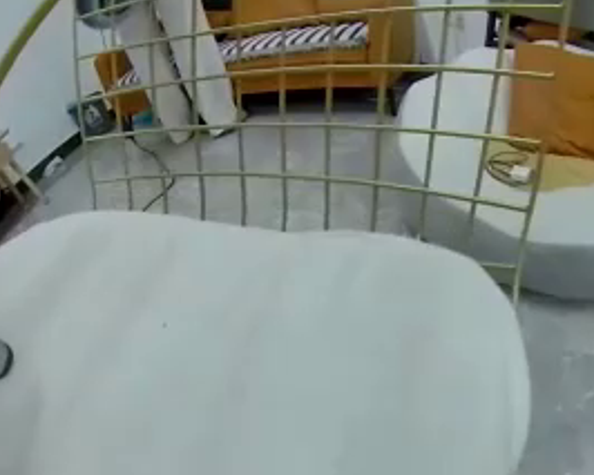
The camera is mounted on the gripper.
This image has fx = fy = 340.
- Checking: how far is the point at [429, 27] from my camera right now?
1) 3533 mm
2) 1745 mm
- 2
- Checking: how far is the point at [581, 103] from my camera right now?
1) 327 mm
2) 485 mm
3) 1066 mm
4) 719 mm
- 4
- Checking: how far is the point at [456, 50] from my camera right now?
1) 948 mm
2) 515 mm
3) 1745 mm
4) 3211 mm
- 3
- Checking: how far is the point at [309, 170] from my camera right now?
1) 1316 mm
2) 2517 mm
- 1
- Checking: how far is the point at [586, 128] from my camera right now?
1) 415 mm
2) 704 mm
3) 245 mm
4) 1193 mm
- 2
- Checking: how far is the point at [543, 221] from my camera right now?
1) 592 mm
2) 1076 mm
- 1
